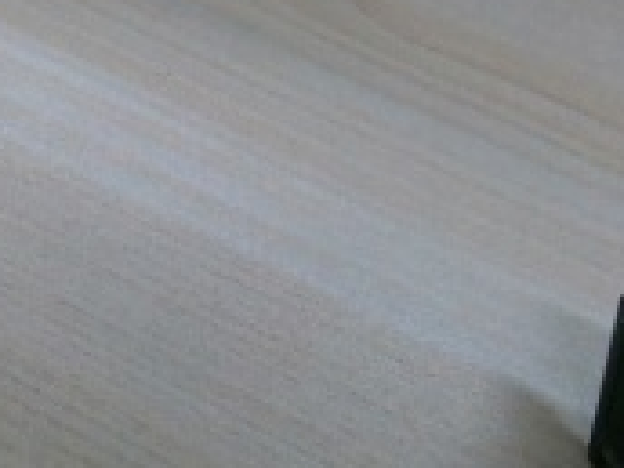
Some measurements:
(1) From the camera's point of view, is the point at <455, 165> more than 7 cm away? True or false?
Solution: True.
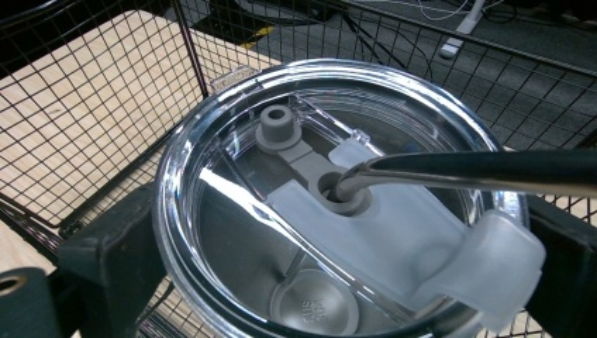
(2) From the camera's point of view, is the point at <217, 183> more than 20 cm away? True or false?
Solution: False.
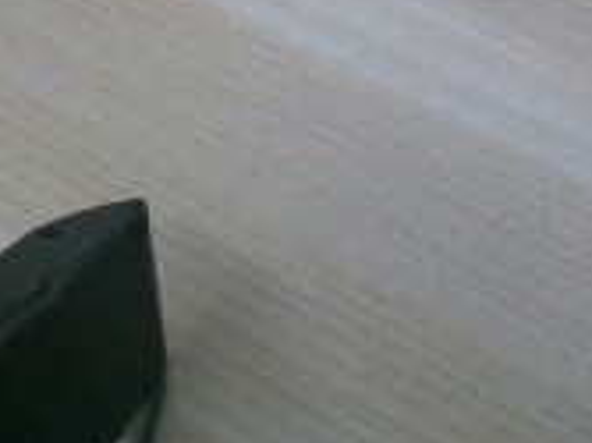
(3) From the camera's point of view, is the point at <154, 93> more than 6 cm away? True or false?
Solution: True.
